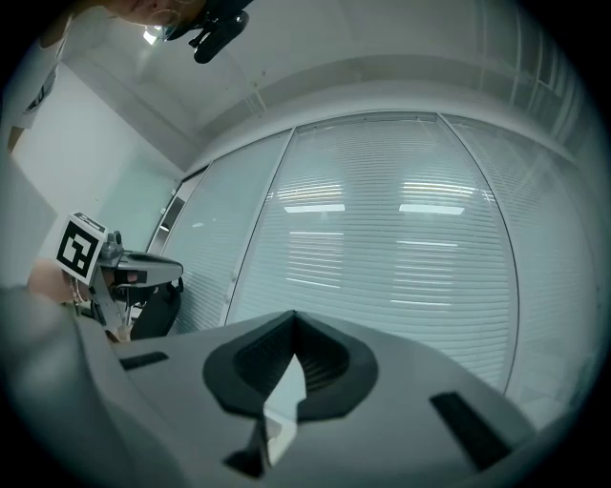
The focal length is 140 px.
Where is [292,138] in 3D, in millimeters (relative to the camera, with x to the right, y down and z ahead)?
(-96, -808, 975)

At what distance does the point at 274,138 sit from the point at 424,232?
128.3 centimetres

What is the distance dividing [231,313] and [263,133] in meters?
1.542

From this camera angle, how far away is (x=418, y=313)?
0.338m

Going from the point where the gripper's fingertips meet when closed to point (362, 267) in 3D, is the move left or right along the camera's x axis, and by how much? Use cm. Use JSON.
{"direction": "right", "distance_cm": 19.7}

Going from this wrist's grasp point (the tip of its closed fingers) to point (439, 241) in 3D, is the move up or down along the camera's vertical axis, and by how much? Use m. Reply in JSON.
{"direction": "up", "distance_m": 0.057}

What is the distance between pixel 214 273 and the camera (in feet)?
2.250

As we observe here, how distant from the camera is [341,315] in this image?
0.419 metres

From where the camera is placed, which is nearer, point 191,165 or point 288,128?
point 288,128

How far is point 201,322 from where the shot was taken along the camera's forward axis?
59.1cm

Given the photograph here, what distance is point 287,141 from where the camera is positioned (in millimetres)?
956

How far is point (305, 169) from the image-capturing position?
0.761 metres

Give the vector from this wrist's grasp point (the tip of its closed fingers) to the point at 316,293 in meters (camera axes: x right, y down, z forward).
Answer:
(0.046, 0.119, 0.369)

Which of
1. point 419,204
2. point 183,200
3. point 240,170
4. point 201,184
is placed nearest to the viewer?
point 419,204

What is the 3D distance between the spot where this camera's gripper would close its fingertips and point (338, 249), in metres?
0.427

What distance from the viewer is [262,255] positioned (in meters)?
0.618

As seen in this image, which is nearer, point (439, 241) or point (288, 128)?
point (439, 241)

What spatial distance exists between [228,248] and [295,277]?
1.406 ft

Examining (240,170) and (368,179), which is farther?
(240,170)

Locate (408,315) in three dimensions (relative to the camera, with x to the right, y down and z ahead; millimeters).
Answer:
(305, 217, 347)

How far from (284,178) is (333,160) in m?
0.296

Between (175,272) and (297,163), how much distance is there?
83.7 centimetres

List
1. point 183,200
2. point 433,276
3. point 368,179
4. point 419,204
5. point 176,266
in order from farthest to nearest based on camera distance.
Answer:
point 183,200
point 368,179
point 419,204
point 433,276
point 176,266

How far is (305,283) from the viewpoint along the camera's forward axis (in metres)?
0.502

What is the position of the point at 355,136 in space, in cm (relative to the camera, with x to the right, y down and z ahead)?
(31.3, -65.6, 74.8)

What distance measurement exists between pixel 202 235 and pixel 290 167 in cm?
73.5

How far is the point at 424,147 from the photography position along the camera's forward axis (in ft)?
1.795
